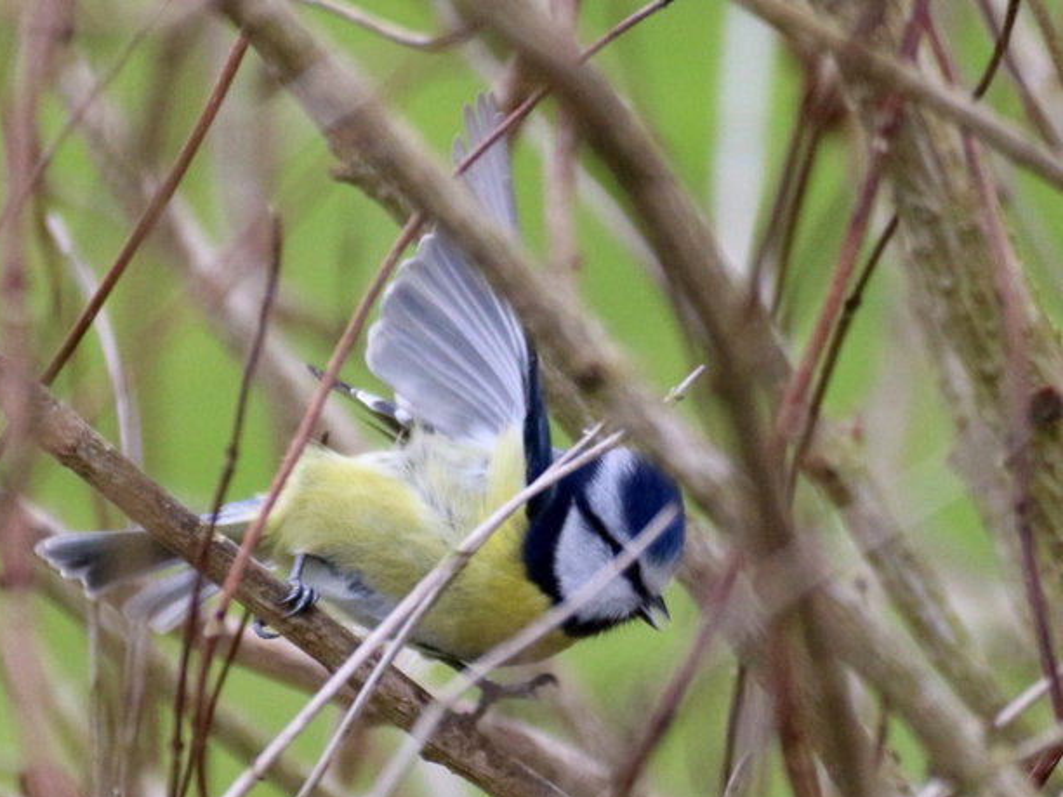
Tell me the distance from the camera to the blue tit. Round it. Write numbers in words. Forty-nine centimetres
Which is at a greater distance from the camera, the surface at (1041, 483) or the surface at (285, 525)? The surface at (285, 525)
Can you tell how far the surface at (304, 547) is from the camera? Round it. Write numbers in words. Forty-nine centimetres
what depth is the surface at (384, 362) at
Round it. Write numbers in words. Forty-six centimetres
